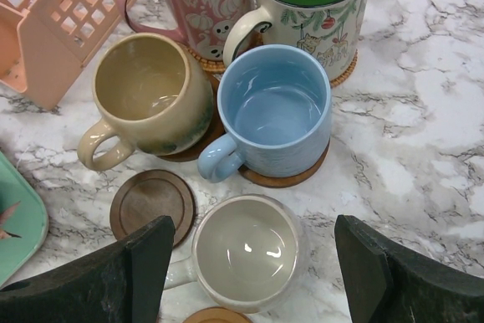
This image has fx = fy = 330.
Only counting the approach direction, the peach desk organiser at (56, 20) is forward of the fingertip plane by 0.27 m.
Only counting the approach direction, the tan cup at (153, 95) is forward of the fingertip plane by 0.21 m.
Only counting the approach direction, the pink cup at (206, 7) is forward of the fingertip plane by 0.22 m.
